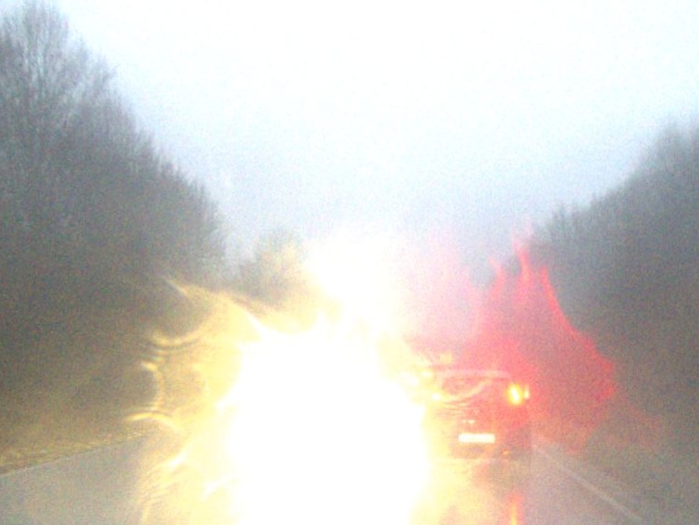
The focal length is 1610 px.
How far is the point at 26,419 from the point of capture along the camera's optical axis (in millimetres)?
36917

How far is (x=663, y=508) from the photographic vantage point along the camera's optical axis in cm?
1815

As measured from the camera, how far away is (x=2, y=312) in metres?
39.9

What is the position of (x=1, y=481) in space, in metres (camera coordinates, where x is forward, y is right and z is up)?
(20.89, -4.45, -2.69)

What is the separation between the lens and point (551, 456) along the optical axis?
881 inches

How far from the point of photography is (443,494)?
22.5 meters

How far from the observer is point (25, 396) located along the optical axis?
38978 mm

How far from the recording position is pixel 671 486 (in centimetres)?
2098

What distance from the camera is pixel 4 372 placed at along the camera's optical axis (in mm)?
39351

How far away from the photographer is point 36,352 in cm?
4315
